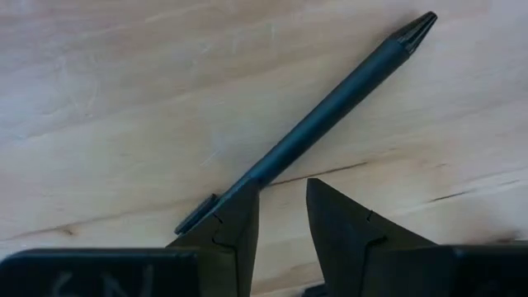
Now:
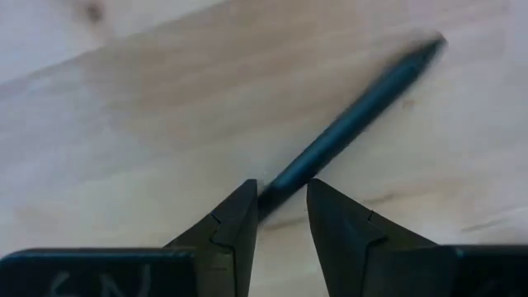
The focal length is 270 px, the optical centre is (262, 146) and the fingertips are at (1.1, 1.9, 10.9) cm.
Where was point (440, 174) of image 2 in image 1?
[416, 141]
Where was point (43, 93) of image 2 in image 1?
out of view
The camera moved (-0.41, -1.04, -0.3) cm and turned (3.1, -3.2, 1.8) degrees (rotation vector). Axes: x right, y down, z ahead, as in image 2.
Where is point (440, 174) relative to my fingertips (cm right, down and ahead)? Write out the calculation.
Match in image 1: (416, 141)
Lens distortion: small
With the camera's turn undone = (416, 141) rotated by (-3.1, 3.2, -1.8) degrees = (437, 150)
Shift in y = 150 - 174 = -24 px
Pixels from centre = 150 - 146 = 4 px
Depth = (focal length * move down - pixels from centre * move ahead) / shift = (270 * (-1.04) - 4 * (-0.3)) / (-24) = (-280.8 - (-1.2)) / (-24) = -279.6 / (-24) = 11.7 cm
Right of the camera = (x - centre x) * depth / focal length = (440 - 262) * 11.7 / 270 = 7.7 cm
Down from the camera = (y - centre y) * depth / focal length = (174 - 146) * 11.7 / 270 = 1.2 cm
From the fingertips = (right, down, depth) - fingertips = (7.7, 1.2, 11.7) - (1.1, 1.9, 10.9) = (6.6, -0.7, 0.8) cm
Between the fingers? no
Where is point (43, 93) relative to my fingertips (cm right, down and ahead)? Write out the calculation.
Match in image 1: out of view, so can't triangulate
Estimated depth ≈ 9.3 cm
Right of the camera ≈ -7.7 cm
Down from the camera ≈ -1.9 cm
From the fingertips = (right, down, depth) - fingertips = (-7.7, -1.9, 9.3) - (1.1, 1.9, 10.9) = (-8.8, -3.8, -1.6) cm
Between the fingers? no
